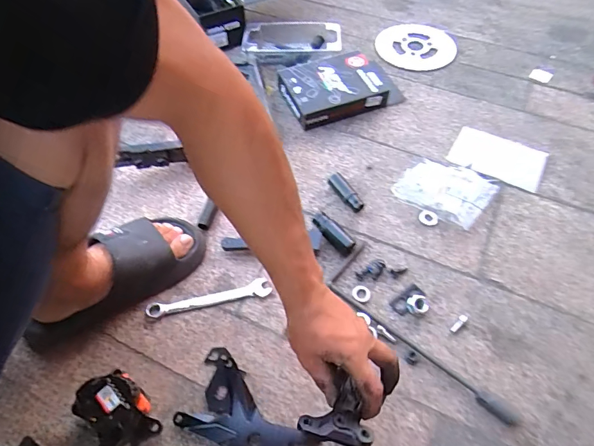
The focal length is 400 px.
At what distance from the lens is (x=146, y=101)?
0.260 metres

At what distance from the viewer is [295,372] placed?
51.7cm

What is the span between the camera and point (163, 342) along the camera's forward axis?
1.781 feet

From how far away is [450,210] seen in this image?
638 millimetres

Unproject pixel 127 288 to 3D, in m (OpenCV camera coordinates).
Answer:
(-0.237, 0.092, 0.566)

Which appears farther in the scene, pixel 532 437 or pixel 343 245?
pixel 343 245

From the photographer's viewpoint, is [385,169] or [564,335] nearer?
[564,335]

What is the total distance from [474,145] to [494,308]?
1.027ft

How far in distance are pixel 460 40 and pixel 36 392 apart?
101.9cm

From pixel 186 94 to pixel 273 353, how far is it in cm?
37.3

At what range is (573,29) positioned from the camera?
92.5 centimetres

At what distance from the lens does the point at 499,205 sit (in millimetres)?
652

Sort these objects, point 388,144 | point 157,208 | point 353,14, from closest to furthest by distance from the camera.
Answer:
1. point 157,208
2. point 388,144
3. point 353,14

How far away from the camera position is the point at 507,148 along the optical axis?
714 millimetres

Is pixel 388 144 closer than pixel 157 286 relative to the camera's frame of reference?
No

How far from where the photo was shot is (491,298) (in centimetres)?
56.9

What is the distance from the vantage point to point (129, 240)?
21.76 inches

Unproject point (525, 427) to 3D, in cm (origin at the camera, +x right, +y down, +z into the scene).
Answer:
(27.2, 24.3, 47.8)

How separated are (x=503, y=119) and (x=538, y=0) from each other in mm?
464

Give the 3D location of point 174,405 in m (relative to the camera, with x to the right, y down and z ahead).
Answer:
(-0.151, 0.225, 0.502)

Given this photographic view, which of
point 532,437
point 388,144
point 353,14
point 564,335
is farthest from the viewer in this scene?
point 353,14

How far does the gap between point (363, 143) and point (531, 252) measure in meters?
0.327

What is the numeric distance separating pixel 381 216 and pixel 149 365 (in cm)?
40.0
